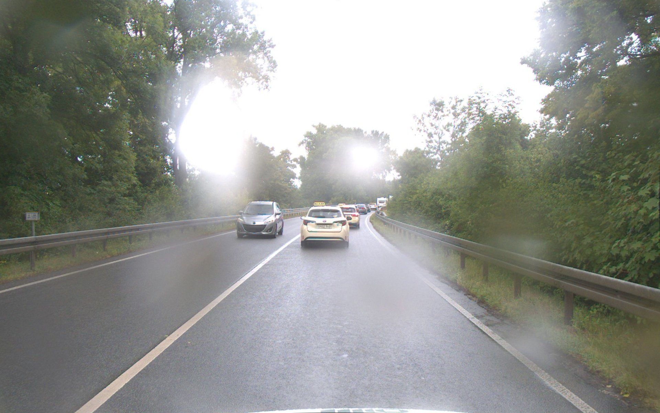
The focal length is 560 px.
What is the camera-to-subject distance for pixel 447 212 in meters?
22.4

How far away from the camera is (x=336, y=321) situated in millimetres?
7476

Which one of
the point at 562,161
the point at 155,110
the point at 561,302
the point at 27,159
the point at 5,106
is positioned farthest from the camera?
the point at 155,110

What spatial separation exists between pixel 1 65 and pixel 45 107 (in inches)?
98.5

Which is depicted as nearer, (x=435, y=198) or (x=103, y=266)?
(x=103, y=266)

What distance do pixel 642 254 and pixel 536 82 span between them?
583 cm

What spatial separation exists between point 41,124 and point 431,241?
12.2m

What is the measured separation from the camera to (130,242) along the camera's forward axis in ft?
61.0

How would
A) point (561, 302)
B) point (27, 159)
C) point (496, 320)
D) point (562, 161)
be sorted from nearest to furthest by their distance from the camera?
point (496, 320)
point (561, 302)
point (562, 161)
point (27, 159)

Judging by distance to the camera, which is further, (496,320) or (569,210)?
(569,210)

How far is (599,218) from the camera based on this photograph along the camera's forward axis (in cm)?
897

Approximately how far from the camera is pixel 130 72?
65.8 ft

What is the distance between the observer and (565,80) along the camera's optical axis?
13.1m

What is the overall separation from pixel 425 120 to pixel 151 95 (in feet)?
107

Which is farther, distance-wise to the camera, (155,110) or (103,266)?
(155,110)

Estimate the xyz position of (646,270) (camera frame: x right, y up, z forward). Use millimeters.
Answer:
(4122, -851, 7366)

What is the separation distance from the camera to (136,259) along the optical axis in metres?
15.2

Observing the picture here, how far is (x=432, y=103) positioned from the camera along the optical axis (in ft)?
160

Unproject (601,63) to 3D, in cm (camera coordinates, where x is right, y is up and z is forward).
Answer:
(519, 260, 1085)

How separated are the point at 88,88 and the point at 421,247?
1388cm

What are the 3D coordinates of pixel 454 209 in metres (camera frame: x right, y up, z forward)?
(4.10, -0.21, 19.03)

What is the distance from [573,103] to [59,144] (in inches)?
502

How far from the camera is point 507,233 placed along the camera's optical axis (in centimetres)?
1367
